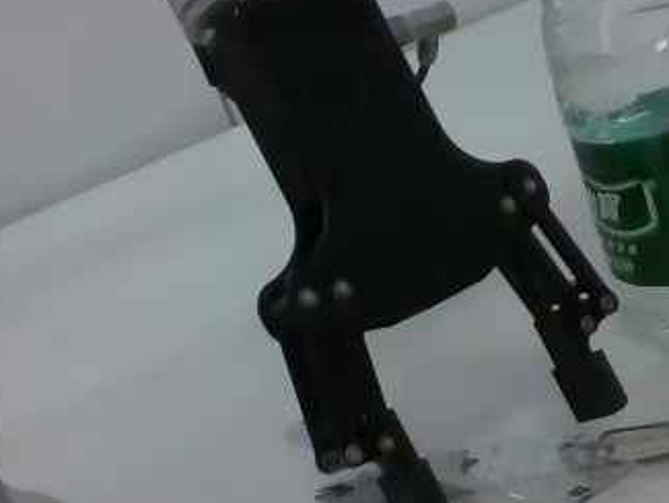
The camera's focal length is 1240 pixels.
From where the camera is, is the point at x=493, y=180 the more distant one compared to the bottle near x=653, y=132? Reply YES or NO.
NO

What's the camera's distance to the point at x=3, y=415, in cm? Just the number.
59.5

Distance, the ruler near x=513, y=475 to the point at x=250, y=211, in cm? Just the number.
38.3

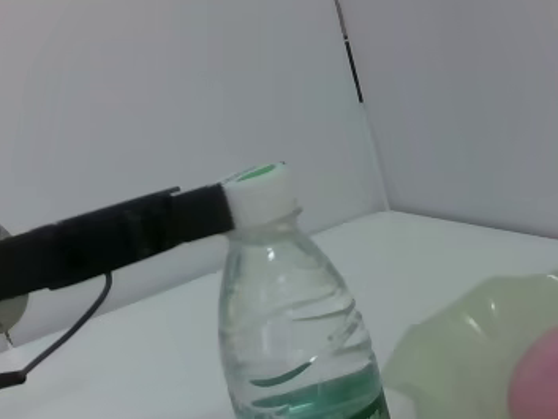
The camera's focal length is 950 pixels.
From where the camera is, is the point at x=215, y=230 the more distant one compared to the fruit plate near x=468, y=375? Reply YES or NO.
NO

What's the camera's distance to the point at x=506, y=132, in cm? Just the number.
79.2

Distance, the point at x=506, y=132 to the fruit plate near x=468, y=375, in cm? Just the number.
34.7

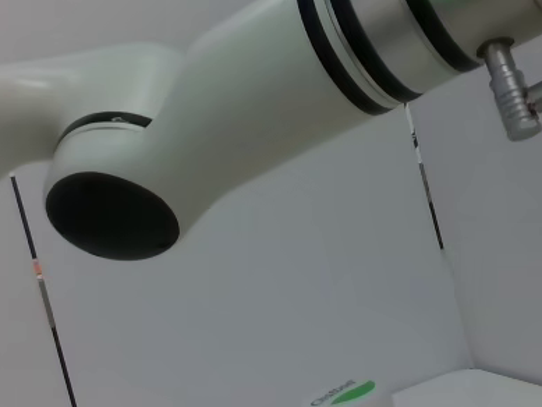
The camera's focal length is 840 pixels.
What's the camera's distance to the point at x=166, y=386, in cm? Just the number.
83.4

Distance, the point at x=371, y=130 to the point at x=32, y=191, in cm? Just the number.
34.7

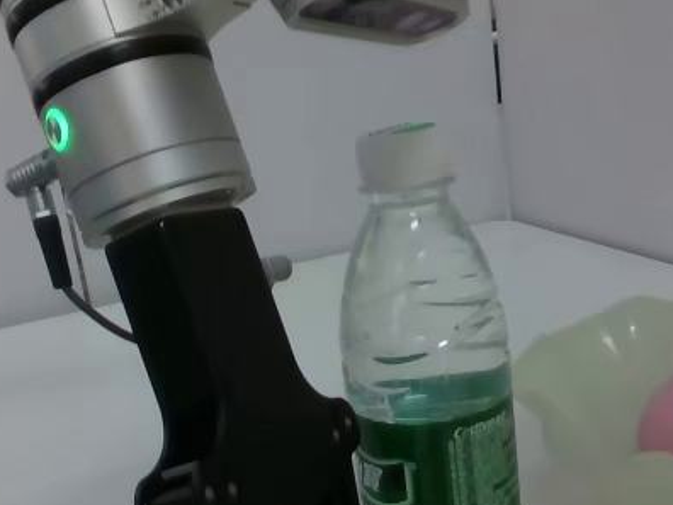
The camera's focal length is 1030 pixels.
What's the camera's distance to the bottle near x=430, y=373, in cm? Just the number.
34.6

Distance, the bottle near x=430, y=373 to the point at x=580, y=446, in cm? Just the number.
8.9

